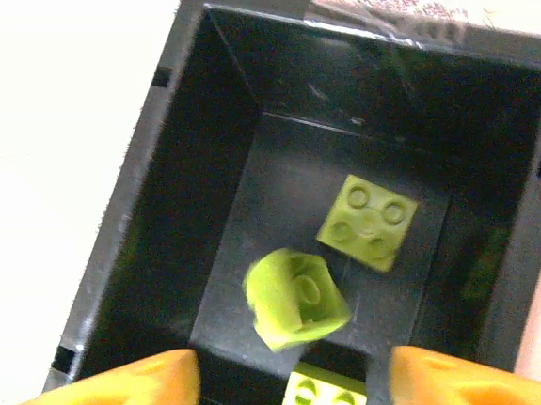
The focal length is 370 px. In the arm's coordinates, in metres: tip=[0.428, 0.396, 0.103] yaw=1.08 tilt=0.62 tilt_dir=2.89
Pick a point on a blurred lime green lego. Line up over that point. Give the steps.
Blurred lime green lego: pixel (295, 301)
Where the gripper would land: (314, 338)
Error right in the image: about -0.007 m
Error up in the image: about 0.015 m
Image right, in the arm's axes = (cos(yaw), sin(yaw)) = (cos(1.08), sin(1.08)) = (0.471, 0.882)
Image up, in the arm's axes = (-sin(yaw), cos(yaw)) = (-0.882, 0.471)
Move = error right * image right + error up * image up = -0.007 * (0.471, 0.882) + 0.015 * (-0.882, 0.471) = (-0.017, 0.001) m
Target = tip + move = (0.428, 0.396) + (-0.017, 0.001) = (0.411, 0.397) m
Length of the move = sqrt((-0.017)^2 + 0.001^2) = 0.017 m
Lined up before moving (within 0.02 m)? 0.017 < 0.02, so yes
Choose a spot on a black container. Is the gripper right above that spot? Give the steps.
Black container: pixel (137, 207)
Where the gripper would land: (314, 338)
Error right in the image: about -0.047 m
Error up in the image: about 0.044 m
Image right, in the arm's axes = (cos(yaw), sin(yaw)) = (cos(1.08), sin(1.08)) = (0.471, 0.882)
Image up, in the arm's axes = (-sin(yaw), cos(yaw)) = (-0.882, 0.471)
Move = error right * image right + error up * image up = -0.047 * (0.471, 0.882) + 0.044 * (-0.882, 0.471) = (-0.061, -0.021) m
Target = tip + move = (0.428, 0.396) + (-0.061, -0.021) = (0.367, 0.375) m
Length of the move = sqrt((-0.061)^2 + (-0.021)^2) = 0.065 m
Lined up (within 0.02 m)? 0.065 >= 0.02, so no
